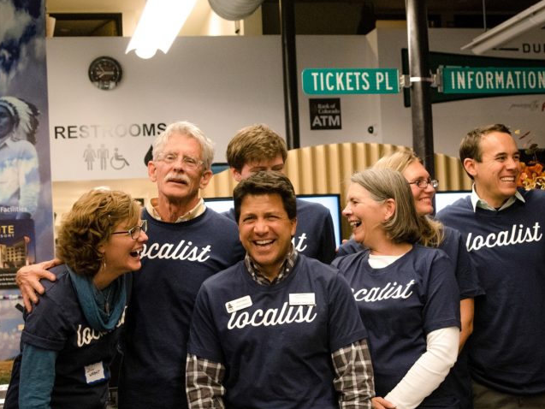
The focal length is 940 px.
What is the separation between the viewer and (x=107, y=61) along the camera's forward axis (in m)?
8.97

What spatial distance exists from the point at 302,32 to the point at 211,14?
1136mm

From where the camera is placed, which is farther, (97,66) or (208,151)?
(97,66)

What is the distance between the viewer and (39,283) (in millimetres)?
2569

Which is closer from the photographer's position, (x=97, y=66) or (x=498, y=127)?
(x=498, y=127)

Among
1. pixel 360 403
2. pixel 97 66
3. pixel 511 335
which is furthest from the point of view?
pixel 97 66

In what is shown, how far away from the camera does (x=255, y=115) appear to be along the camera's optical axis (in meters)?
9.19

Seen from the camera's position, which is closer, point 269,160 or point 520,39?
point 269,160

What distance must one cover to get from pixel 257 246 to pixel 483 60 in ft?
24.6

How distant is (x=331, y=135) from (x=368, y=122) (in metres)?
0.40

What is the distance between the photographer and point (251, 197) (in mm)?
2568

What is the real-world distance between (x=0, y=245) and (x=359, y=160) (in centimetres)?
383

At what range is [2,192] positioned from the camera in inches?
343

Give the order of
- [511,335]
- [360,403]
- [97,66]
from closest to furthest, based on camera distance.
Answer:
[360,403] → [511,335] → [97,66]

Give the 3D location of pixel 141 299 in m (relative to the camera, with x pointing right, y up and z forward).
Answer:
(-0.38, -0.28, 2.75)

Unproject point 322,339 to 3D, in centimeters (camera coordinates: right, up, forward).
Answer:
(13, -36, 251)

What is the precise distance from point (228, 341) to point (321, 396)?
0.96 ft

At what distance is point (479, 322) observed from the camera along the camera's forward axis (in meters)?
3.13

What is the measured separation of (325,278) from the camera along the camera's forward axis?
2.57 m

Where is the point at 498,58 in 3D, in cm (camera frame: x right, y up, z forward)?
(230, 148, 958)

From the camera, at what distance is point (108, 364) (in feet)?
8.97

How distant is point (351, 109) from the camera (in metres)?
9.44

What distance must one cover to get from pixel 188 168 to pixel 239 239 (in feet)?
0.84
